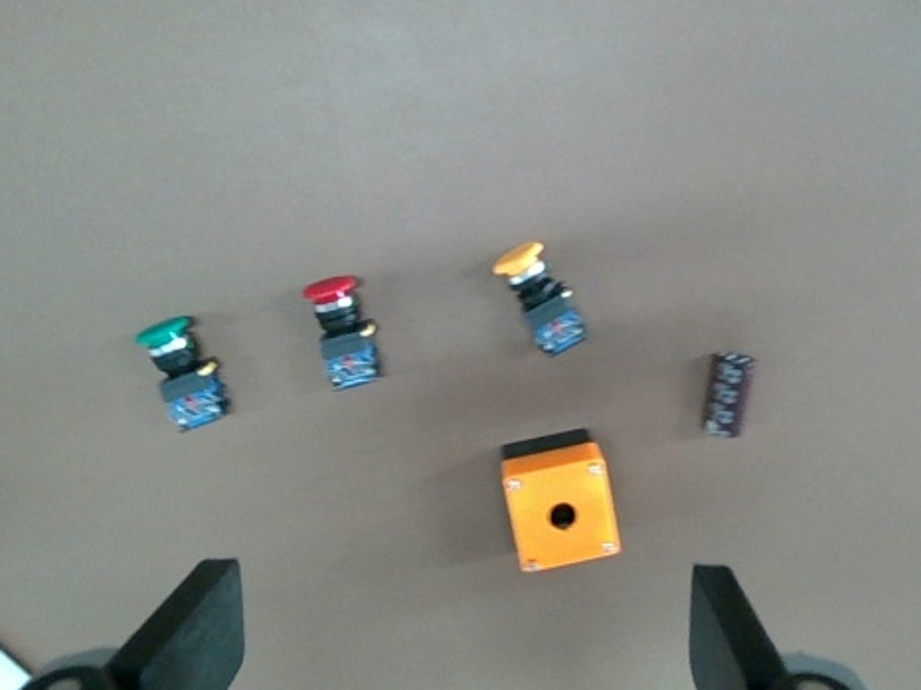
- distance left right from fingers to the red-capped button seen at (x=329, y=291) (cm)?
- Left by 12.6 centimetres
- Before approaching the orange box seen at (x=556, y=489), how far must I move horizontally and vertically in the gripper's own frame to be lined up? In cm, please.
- Right by 3.7 centimetres, down by 11.8 centimetres
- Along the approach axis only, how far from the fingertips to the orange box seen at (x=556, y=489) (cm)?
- 37.9 centimetres
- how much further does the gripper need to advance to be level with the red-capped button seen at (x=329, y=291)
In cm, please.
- 39.1 centimetres
